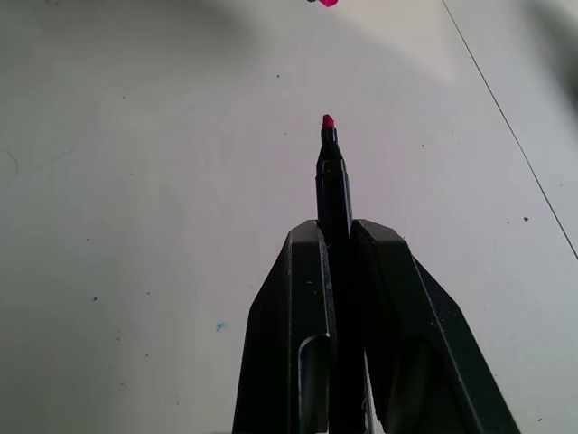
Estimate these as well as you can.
Input: Has the thin dark marker at (331, 173) got more than 6 cm of space between it and the camera? Write 1 for yes and 0 for no.
Output: 1
Input: What is the depth value of the point at (473, 248) (centimetres)? Answer in a sentence.
Output: Judging by eye, the point at (473, 248) is 20.7 cm from the camera.
Input: What's the range from the camera to the point at (139, 199) (centimetres)? Answer in a sentence.
Output: The distance from the camera to the point at (139, 199) is 17.7 cm.
Input: Tell me the distance from the camera to the point at (435, 289). [centimetres] Answer in a sentence.
Output: Seen from the camera, the point at (435, 289) lies at a depth of 6.5 cm.
Input: Which is nearer in depth, the point at (251, 79) or the point at (379, 243)? Answer in a sentence.
Output: Of the point at (379, 243) and the point at (251, 79), the one nearer the lens is the point at (379, 243).
Input: Estimate depth: the point at (330, 237). [centimetres] Answer in a sentence.
Output: Looking through the camera, the point at (330, 237) is about 9.0 cm away.
Input: Estimate depth: the point at (146, 206). [centimetres] Answer in a sentence.
Output: In this image, the depth of the point at (146, 206) is roughly 17.6 cm.
Input: Distance between the point at (473, 248) and the point at (435, 289) please
[centimetres] Answer in a sentence.
Output: The distance separating the point at (473, 248) and the point at (435, 289) is roughly 16.4 cm.
